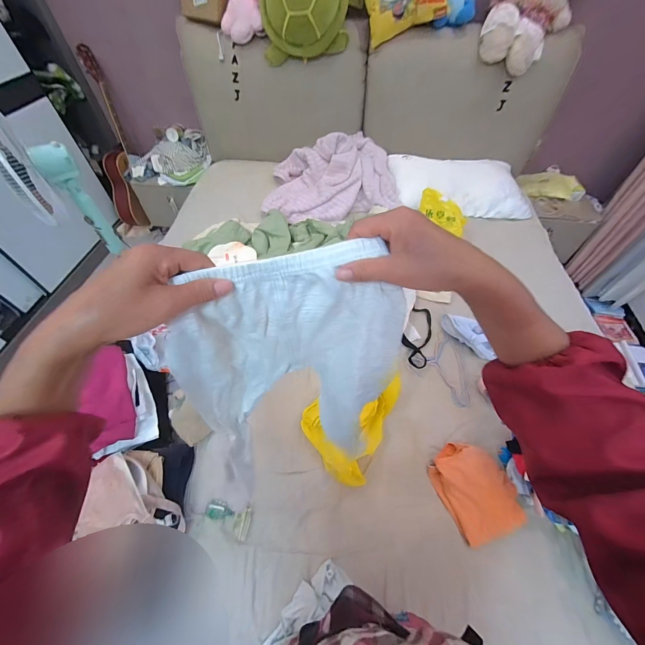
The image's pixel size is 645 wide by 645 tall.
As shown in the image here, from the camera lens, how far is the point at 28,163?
1.151m

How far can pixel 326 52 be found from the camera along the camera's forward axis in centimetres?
140.2

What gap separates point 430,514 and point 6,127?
6.483ft

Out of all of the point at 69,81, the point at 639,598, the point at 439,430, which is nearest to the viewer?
the point at 639,598

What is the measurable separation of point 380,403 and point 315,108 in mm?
1598

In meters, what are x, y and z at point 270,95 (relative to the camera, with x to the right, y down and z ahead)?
(-0.278, -1.210, 1.548)

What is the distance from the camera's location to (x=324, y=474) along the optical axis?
2.451ft

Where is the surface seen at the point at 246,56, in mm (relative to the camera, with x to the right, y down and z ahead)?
(-384, -1338, 1460)

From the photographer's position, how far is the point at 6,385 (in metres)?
0.203

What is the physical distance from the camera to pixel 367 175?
4.880 ft

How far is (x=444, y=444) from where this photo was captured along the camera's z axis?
0.791 m

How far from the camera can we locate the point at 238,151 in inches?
68.63

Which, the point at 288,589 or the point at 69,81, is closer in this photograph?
the point at 288,589

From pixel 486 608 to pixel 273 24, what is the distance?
2181 millimetres

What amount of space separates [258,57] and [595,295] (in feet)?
8.200

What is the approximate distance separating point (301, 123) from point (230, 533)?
186.9cm

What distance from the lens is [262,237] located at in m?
1.247

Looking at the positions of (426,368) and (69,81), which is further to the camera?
(69,81)

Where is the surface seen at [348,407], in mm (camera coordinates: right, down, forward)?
(37, 122, 417)

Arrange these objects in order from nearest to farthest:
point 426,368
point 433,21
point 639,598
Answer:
point 639,598 < point 426,368 < point 433,21

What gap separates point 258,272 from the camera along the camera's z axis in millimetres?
275

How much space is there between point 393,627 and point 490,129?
197.1cm
